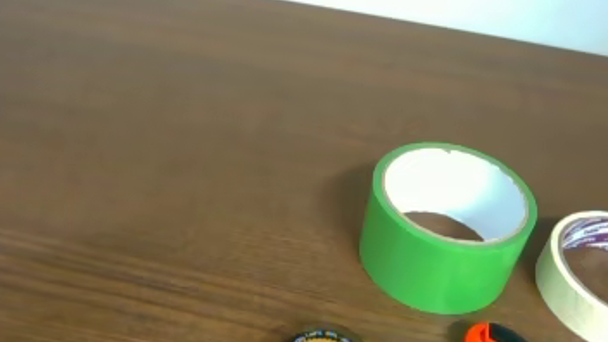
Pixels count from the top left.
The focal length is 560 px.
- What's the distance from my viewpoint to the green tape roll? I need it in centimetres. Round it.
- about 28 cm
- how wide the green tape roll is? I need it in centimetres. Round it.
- about 8 cm
